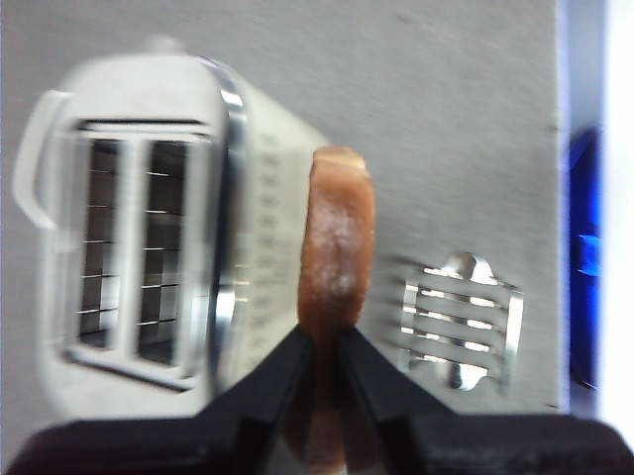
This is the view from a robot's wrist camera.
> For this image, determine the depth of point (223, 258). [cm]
The camera is 26.5 cm from point (223, 258).
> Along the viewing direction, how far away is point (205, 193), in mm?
It's about 268 mm away.
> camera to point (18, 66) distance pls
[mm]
Estimated at 587 mm.
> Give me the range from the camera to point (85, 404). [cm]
Roughly 30.0 cm.
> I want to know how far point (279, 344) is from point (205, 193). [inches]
Estimated: 7.0 in.
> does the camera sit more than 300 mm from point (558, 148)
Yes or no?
Yes
